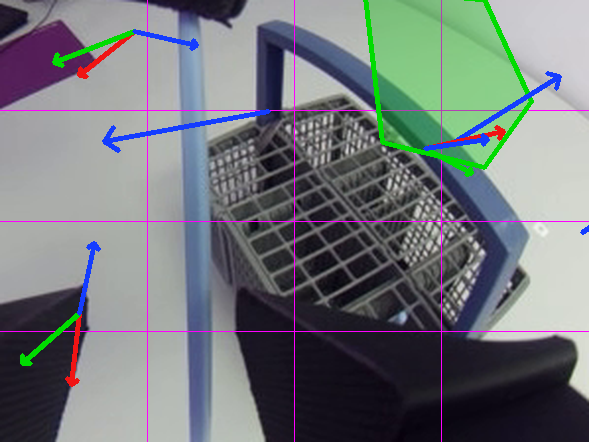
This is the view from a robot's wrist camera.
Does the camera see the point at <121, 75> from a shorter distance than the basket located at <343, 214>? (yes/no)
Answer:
no
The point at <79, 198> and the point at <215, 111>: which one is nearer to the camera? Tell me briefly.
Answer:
The point at <79, 198>, I think.
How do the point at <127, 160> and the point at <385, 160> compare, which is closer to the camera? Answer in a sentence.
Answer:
It looks like the point at <385, 160> is nearer.
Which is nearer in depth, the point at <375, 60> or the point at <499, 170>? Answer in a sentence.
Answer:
Pretty sure it's the point at <499, 170>.
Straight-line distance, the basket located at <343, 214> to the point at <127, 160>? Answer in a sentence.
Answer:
That's roughly 299 millimetres.
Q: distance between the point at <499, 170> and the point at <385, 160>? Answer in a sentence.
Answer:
The distance is about 247 millimetres.
